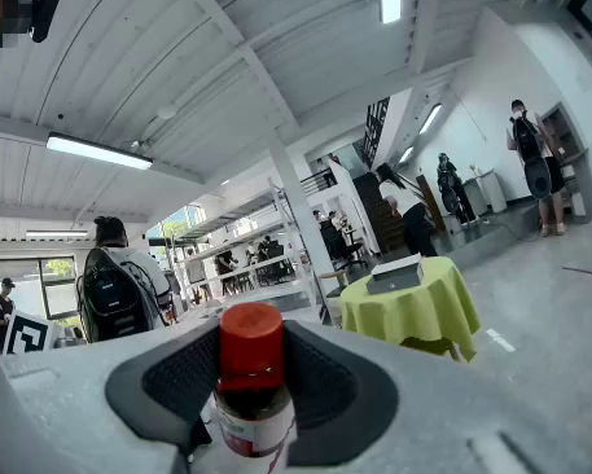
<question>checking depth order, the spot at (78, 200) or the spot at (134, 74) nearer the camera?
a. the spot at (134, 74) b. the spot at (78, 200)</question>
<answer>a. the spot at (134, 74)</answer>
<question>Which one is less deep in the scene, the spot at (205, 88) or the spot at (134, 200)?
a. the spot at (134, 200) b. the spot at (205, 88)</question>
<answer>b. the spot at (205, 88)</answer>
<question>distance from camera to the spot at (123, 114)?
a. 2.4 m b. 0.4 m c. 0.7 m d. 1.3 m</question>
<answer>d. 1.3 m</answer>
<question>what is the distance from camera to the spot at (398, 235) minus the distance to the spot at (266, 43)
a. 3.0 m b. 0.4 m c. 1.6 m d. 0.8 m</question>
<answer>a. 3.0 m</answer>
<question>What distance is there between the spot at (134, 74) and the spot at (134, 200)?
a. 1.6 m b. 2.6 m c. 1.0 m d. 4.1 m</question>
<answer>b. 2.6 m</answer>
